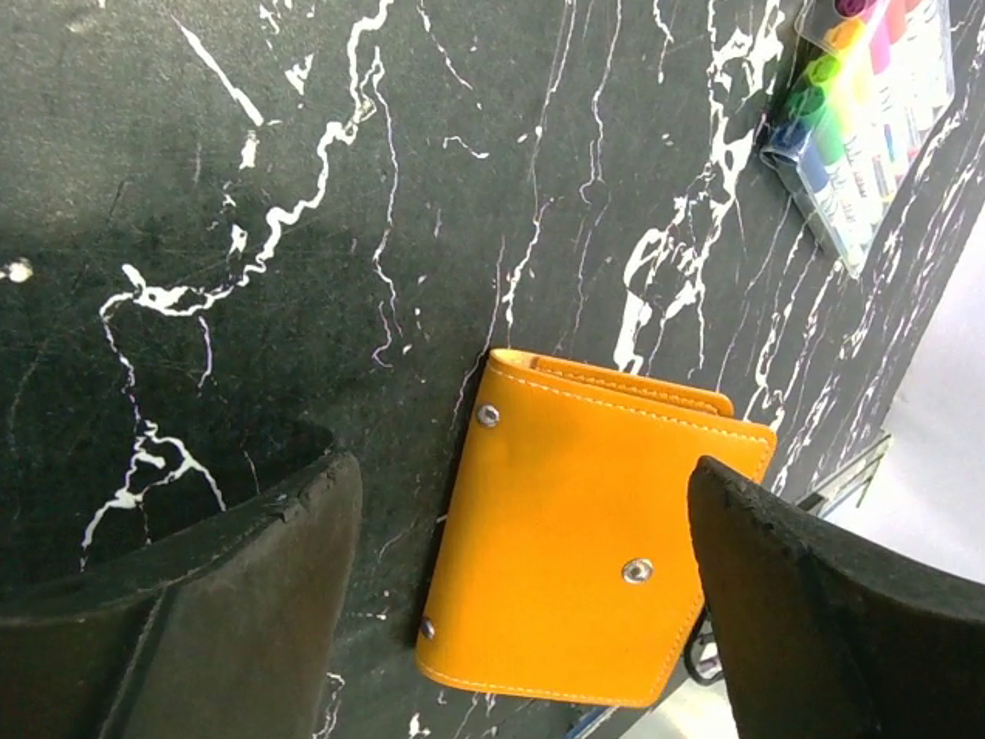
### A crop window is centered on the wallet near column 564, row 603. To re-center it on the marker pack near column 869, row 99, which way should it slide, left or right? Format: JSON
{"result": "right"}

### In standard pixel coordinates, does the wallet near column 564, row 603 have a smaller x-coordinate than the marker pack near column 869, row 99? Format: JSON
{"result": "yes"}

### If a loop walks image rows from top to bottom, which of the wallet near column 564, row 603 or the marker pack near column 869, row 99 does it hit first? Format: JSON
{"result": "the marker pack"}

